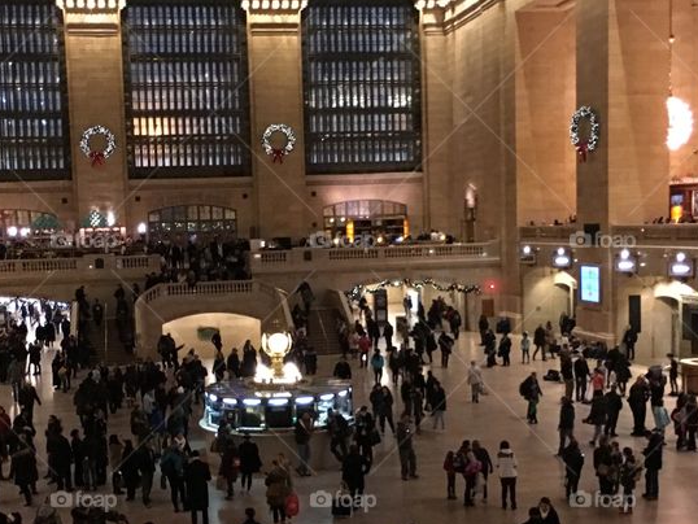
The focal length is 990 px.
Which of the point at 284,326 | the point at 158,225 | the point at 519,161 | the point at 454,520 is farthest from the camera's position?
the point at 158,225

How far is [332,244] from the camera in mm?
38356

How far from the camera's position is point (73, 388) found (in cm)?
2411

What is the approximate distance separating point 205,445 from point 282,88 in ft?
90.0

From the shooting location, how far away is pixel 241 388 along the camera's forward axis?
18058 mm

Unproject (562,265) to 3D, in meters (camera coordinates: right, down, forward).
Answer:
(6.83, 0.12, 31.89)

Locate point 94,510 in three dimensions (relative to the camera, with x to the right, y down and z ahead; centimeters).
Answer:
(-288, 281, 1093)

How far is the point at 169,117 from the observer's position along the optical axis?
4285cm

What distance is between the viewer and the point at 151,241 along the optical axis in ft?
135

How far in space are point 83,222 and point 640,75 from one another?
76.5ft

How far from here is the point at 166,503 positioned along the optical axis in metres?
14.4

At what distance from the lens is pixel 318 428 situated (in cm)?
1673

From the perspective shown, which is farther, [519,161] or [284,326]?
[519,161]

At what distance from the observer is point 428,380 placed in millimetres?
19049

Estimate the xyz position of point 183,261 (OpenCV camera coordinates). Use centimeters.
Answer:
(-578, -2, 3436)

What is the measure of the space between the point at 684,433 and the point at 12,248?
26.4 metres

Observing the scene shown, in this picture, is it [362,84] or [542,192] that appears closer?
[542,192]

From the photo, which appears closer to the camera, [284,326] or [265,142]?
[284,326]

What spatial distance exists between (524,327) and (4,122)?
23195 millimetres

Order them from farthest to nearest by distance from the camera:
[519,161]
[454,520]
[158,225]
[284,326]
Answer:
[158,225] → [519,161] → [284,326] → [454,520]

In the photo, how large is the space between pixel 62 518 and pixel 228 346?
695 inches

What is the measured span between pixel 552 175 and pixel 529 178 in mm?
834

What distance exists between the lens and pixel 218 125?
4333 centimetres
